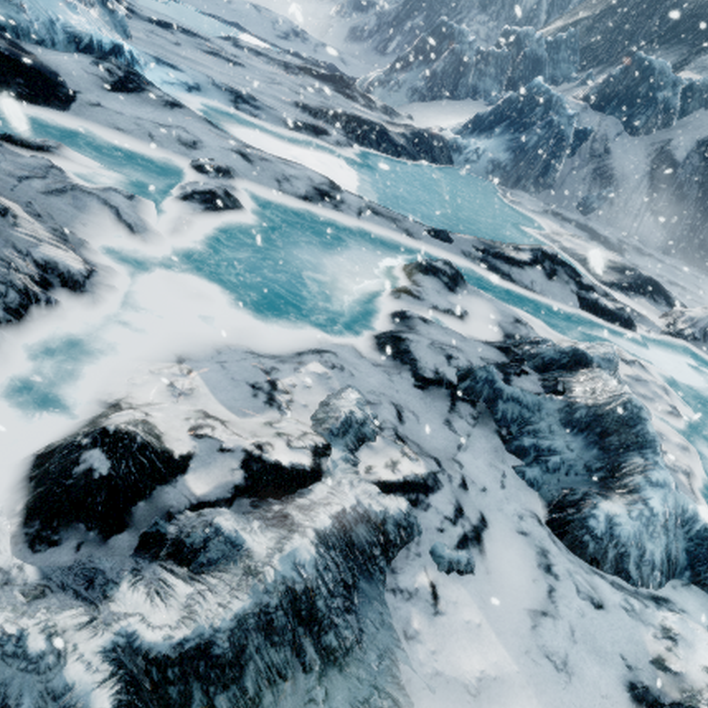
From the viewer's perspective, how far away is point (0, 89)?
10.3 m

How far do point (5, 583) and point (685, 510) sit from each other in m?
6.63

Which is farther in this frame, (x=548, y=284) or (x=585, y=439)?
(x=548, y=284)

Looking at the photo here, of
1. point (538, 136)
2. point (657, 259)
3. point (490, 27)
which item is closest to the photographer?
point (657, 259)

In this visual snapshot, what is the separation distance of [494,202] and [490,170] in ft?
21.6

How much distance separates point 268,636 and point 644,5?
202ft

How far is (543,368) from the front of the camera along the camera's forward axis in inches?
320

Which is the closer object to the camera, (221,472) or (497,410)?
(221,472)

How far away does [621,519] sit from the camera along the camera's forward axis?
5.68m

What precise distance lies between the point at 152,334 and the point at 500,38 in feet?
174

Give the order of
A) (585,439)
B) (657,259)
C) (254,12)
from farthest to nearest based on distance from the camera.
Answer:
(254,12), (657,259), (585,439)

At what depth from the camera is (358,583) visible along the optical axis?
398 cm

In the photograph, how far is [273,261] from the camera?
31.5 ft

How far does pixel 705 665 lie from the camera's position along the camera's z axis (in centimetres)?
454

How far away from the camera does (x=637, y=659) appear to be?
4525mm

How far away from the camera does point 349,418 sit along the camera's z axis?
5.43 metres

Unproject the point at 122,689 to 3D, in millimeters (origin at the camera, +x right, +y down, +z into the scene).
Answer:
(-1172, 1701, 2584)

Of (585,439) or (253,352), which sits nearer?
(253,352)

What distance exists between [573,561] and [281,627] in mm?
3442

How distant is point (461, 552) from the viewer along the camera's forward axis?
4.78m

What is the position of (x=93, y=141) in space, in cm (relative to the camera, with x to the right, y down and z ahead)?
(-523, -425, 1072)

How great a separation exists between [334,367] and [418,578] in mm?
2873

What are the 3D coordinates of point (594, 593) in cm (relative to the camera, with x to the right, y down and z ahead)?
(230, 230, 498)
